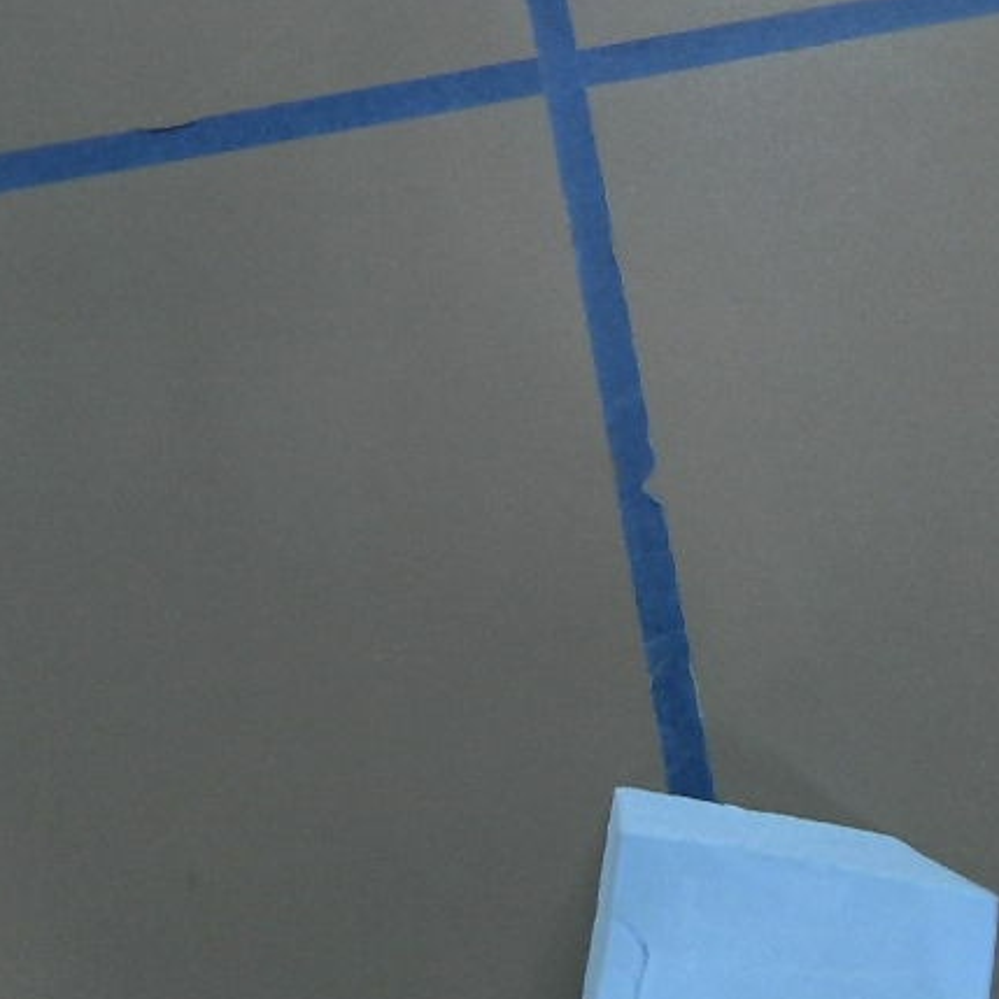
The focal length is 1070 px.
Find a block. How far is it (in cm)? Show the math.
Pixel: (744, 923)
Endpoints: (598, 910), (994, 959)
Apparent size = sqrt((994 - 598)**2 + (959 - 910)**2) = 399 px
Real size ~ 6.0 cm
Depth = focal length * real size / apparent size = 1070 * 6.0 / 399 = 16.1 cm
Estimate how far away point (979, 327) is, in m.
0.25
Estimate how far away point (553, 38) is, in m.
0.26
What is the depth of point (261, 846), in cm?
23.1
